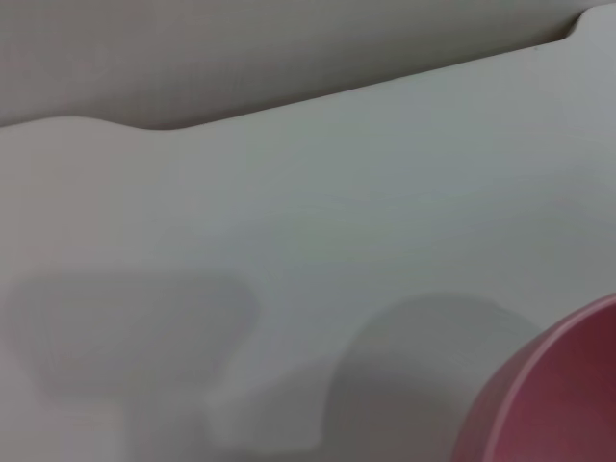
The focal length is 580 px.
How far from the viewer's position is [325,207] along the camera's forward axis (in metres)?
0.324

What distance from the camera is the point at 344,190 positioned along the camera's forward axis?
13.07 inches

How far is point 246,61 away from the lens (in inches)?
13.51

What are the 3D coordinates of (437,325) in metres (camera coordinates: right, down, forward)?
(0.069, 0.047, 0.298)

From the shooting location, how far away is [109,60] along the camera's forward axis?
0.298 meters

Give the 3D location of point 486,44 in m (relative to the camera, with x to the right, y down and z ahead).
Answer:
(0.137, -0.140, 0.439)

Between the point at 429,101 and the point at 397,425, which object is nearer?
the point at 397,425

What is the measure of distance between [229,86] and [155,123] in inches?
1.98

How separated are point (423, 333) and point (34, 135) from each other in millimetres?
226

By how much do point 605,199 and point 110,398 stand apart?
0.301m

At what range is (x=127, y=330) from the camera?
10.60 inches

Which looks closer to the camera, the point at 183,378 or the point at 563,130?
the point at 183,378

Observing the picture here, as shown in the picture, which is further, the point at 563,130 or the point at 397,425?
the point at 563,130

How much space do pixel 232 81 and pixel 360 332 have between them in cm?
17.0

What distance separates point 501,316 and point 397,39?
194 mm

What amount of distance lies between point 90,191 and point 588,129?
310 mm

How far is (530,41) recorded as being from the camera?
460mm

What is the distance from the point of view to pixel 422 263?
0.316 metres

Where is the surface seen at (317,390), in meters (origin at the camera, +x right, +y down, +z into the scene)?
(0.007, 0.072, 0.271)

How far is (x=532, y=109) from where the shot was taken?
0.390m

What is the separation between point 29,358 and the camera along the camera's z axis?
0.840ft
